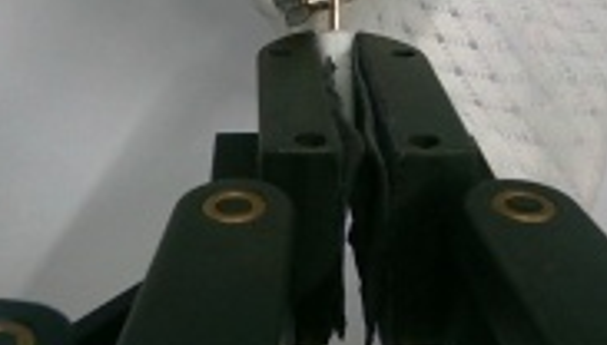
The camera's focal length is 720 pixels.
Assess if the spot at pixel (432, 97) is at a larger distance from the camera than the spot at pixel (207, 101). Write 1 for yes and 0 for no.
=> 0
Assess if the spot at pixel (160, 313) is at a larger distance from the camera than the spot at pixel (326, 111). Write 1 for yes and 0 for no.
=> 0
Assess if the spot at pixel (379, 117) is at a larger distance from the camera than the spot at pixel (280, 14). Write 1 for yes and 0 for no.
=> 0
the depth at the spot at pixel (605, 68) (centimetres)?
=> 15.5 centimeters
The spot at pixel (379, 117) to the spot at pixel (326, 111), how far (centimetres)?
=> 0.7 centimeters
